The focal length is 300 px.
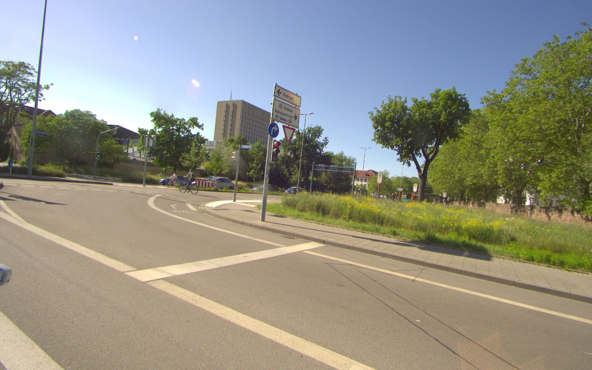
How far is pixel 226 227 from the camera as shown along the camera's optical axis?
10612mm

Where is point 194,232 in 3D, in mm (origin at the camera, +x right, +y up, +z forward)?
(-3003, -1096, 8867)

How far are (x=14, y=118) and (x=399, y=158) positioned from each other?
216 ft

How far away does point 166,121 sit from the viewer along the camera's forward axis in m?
50.9

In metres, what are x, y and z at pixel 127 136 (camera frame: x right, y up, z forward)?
(-40.59, 13.06, 72.81)

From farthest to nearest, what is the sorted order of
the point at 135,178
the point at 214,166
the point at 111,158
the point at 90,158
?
1. the point at 214,166
2. the point at 90,158
3. the point at 111,158
4. the point at 135,178

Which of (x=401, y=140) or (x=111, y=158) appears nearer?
(x=401, y=140)

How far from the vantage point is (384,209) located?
658 inches

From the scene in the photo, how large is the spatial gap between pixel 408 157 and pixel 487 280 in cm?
1887

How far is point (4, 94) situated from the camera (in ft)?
167

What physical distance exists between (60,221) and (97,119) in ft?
146

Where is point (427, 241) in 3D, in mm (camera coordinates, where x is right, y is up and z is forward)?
(4704, -1666, 11011)

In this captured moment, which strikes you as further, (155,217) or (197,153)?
(197,153)

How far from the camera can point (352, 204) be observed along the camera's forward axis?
14624mm

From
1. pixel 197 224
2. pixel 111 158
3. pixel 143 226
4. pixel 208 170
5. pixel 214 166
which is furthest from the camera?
pixel 208 170

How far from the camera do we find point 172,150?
49368 millimetres

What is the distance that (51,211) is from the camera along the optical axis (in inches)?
363

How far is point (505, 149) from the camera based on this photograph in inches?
1335

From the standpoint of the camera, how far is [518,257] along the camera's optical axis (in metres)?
9.53

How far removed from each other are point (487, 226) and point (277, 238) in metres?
8.32

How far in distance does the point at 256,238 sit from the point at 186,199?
419 inches

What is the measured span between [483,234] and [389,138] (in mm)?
16160

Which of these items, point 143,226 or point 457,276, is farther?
point 143,226
